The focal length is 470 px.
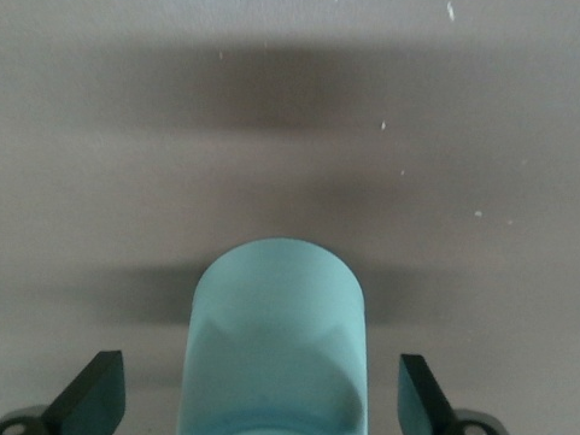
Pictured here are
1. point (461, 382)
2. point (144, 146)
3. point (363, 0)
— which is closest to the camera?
point (363, 0)

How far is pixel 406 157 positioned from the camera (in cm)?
17.8

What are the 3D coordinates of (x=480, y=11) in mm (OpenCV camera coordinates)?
(66, -71, 157)

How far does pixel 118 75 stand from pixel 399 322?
0.154 metres

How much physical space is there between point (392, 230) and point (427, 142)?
0.126 ft

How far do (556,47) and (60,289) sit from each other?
0.717 feet

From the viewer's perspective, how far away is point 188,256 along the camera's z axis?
19.6cm

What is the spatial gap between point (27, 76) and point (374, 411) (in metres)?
0.209

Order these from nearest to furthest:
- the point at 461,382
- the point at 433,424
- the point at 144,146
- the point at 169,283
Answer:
1. the point at 433,424
2. the point at 144,146
3. the point at 169,283
4. the point at 461,382

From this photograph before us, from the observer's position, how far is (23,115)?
0.564 feet

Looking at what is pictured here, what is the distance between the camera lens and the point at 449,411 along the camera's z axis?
118 mm

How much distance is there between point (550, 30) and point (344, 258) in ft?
0.375

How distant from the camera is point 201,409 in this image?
5.09 inches

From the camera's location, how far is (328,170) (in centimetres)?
18.0

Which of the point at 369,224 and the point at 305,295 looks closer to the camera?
the point at 305,295

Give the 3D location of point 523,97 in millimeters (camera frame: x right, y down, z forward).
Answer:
(86, -45, 168)

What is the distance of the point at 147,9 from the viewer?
157 mm

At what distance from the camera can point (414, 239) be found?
7.57 inches

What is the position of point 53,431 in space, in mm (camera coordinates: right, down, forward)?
(-57, 52, 116)

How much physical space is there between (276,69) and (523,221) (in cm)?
11.7

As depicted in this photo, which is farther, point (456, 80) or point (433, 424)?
point (456, 80)

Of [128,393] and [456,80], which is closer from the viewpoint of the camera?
[456,80]

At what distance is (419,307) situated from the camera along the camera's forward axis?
206mm
